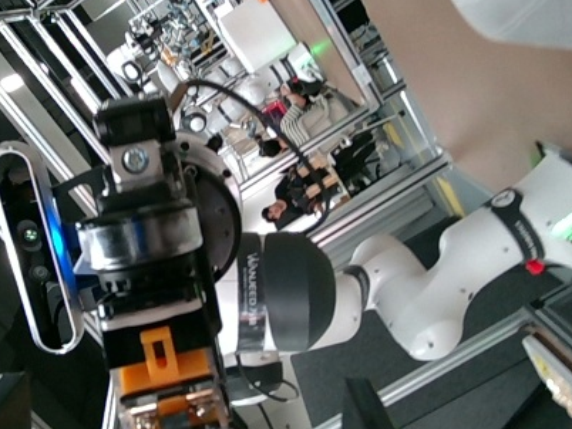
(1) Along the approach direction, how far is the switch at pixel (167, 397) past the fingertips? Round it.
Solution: Approximately 0.02 meters
